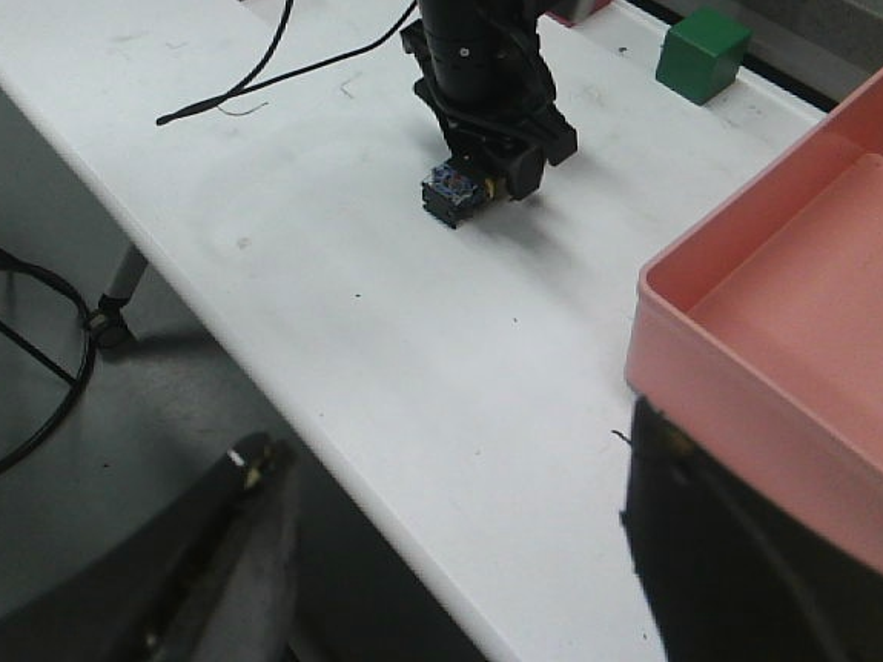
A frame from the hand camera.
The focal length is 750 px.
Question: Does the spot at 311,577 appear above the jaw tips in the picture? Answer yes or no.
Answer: no

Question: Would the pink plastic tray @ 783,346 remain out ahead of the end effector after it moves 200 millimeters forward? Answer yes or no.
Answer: yes

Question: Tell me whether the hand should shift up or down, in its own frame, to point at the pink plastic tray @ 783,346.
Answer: down

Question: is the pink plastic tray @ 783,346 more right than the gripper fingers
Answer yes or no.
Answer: yes

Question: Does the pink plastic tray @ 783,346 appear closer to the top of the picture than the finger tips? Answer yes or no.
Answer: yes

